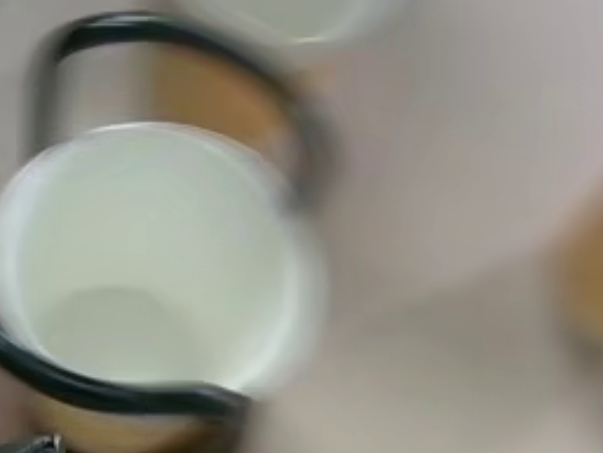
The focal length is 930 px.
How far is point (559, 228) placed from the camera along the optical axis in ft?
1.229

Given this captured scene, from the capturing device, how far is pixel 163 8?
276 mm

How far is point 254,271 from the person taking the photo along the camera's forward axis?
0.232 meters

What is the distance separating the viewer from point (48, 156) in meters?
0.214

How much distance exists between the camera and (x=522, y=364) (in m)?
0.344

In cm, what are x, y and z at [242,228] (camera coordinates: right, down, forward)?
(-1.5, 0.1, 23.1)

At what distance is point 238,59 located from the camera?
26.4 cm

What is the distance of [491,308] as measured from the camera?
0.350 meters

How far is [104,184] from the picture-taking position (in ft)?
0.749

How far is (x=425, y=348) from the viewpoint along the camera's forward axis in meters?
0.333
